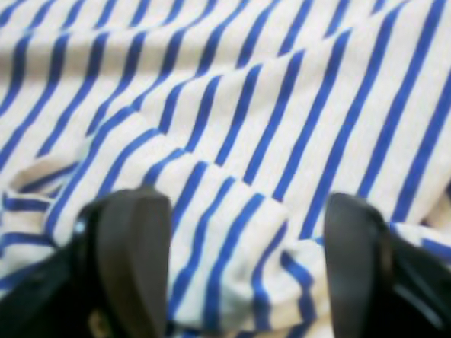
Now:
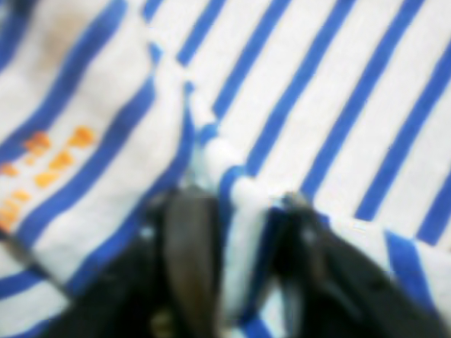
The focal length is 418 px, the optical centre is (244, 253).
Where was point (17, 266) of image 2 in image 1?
hidden
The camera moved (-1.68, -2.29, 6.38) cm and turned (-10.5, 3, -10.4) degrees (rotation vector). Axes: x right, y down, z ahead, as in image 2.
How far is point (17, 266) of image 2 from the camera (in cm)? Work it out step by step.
Same point in image 1: hidden, so can't triangulate
Depth by eye ≈ 11.1 cm
